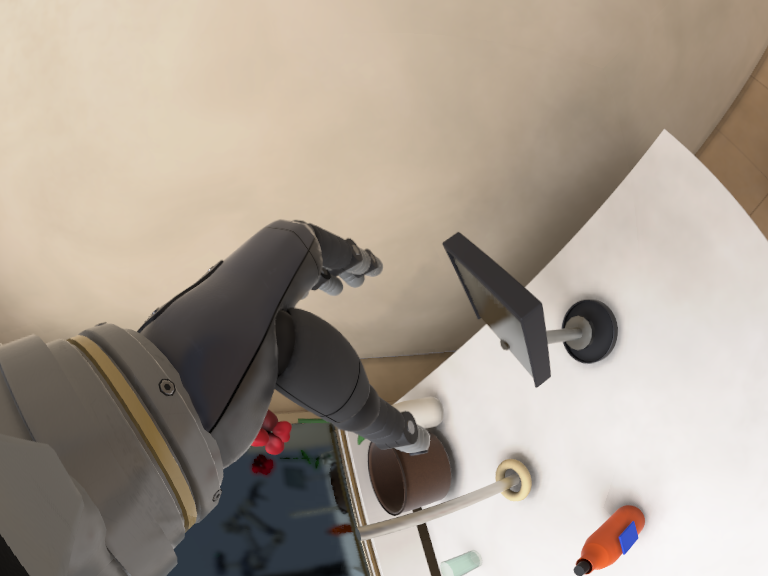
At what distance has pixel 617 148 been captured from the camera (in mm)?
692

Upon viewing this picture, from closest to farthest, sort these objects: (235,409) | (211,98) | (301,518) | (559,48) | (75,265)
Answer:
1. (235,409)
2. (211,98)
3. (559,48)
4. (75,265)
5. (301,518)

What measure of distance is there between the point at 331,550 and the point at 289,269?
112.8 centimetres

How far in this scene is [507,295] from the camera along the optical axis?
0.265m

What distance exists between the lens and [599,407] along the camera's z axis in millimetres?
449

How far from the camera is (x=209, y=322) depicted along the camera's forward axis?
7.3 cm

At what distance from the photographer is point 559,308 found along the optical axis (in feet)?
1.802

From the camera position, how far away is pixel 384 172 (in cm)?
63.8

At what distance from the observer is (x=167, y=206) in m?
0.549

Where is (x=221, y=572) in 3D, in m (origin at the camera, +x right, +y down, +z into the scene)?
(-0.502, 0.878, 0.637)

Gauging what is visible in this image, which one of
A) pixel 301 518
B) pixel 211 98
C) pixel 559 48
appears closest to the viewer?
pixel 211 98

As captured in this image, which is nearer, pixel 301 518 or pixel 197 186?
pixel 197 186

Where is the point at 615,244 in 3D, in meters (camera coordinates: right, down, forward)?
(0.384, -0.072, 0.441)

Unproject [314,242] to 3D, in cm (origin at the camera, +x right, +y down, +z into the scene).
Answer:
(-2.9, -1.9, 13.3)

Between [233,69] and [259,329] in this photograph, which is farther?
[233,69]

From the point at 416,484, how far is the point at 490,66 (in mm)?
939

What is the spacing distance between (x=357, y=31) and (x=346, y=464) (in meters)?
1.195

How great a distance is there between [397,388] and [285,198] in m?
0.987

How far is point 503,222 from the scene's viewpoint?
858 mm

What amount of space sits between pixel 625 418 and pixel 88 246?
114.7 centimetres

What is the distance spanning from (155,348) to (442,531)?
1086mm

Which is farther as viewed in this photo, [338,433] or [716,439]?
[338,433]

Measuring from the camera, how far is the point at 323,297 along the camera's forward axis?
94.6 cm
